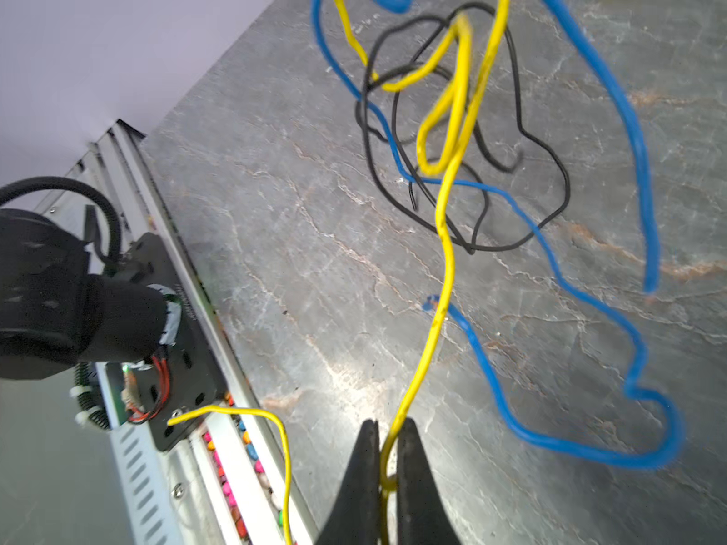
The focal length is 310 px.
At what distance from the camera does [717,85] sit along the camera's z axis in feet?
0.573

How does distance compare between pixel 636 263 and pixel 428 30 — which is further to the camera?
pixel 428 30

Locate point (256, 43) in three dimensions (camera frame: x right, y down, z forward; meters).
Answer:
(-0.131, -0.266, 0.381)

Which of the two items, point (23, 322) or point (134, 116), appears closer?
point (23, 322)

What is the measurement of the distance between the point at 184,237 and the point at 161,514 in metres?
0.226

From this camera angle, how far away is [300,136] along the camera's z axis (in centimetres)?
30.8

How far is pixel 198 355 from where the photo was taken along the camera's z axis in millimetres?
271

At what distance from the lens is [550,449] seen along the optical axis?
16.6 centimetres

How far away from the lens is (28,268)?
188 mm

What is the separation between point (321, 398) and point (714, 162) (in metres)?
0.289

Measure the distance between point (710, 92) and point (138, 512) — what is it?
1.635 feet

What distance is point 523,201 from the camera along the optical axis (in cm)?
20.5

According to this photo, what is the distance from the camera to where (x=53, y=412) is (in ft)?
1.091

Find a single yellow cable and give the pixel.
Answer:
(449, 264)

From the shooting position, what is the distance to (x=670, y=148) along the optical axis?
0.580 feet

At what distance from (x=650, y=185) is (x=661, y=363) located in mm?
101

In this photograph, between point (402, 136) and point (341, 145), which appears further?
point (341, 145)

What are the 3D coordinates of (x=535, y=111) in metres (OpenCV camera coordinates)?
(0.130, -0.114, 0.218)
